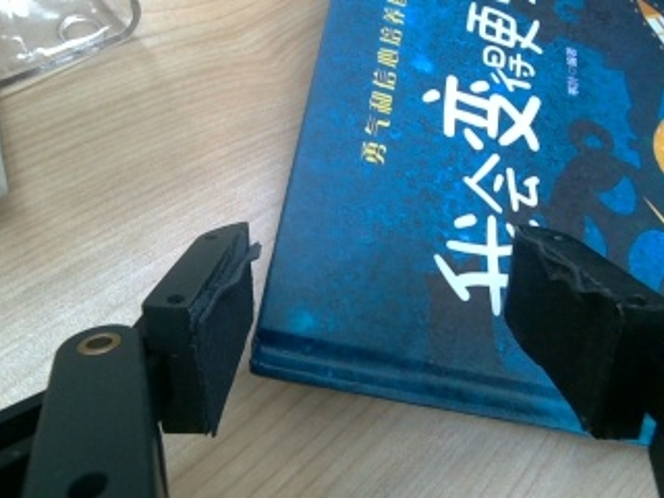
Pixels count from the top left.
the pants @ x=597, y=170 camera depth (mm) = Not visible.
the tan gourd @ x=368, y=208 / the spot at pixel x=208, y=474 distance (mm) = Not in the image.
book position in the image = x=519, y=208
